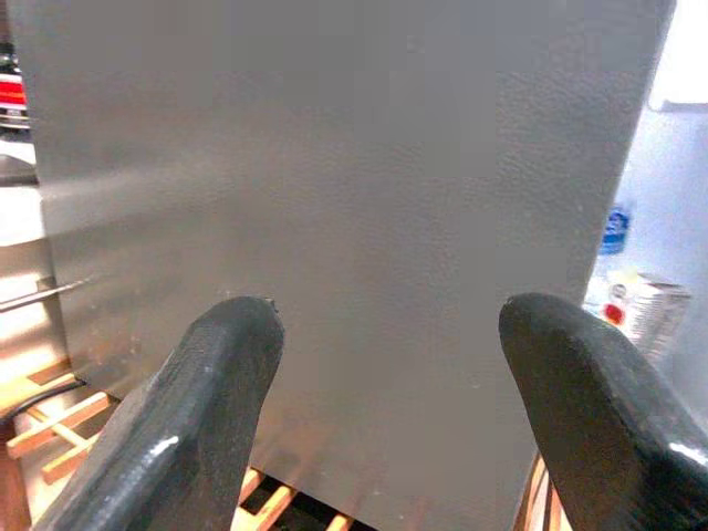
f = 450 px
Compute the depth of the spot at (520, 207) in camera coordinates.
It's about 0.201 metres away.
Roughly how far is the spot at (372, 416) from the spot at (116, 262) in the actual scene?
Just about 0.221 metres.
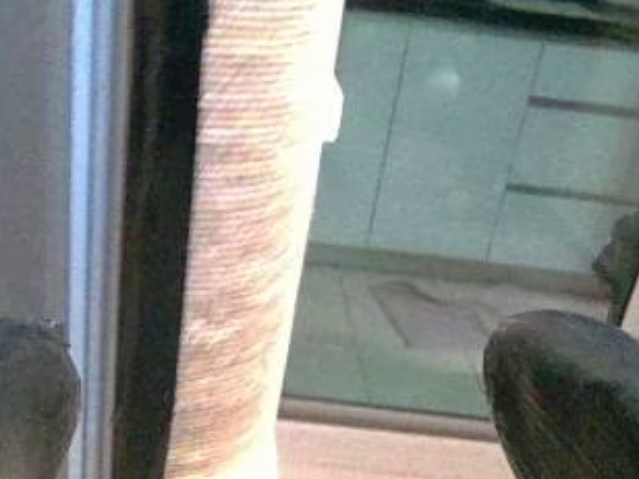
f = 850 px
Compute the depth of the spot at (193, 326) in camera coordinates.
It's about 0.160 metres away.
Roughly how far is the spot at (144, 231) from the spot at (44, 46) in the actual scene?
Just about 0.036 metres.
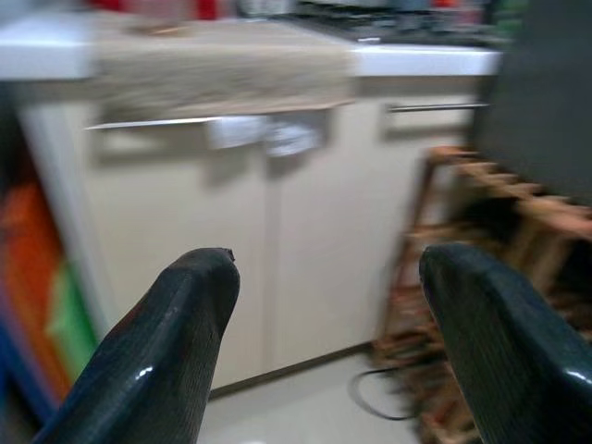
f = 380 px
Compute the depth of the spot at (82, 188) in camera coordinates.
It's about 0.503 metres away.
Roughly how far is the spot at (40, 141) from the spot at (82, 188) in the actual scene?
Just about 0.075 metres.
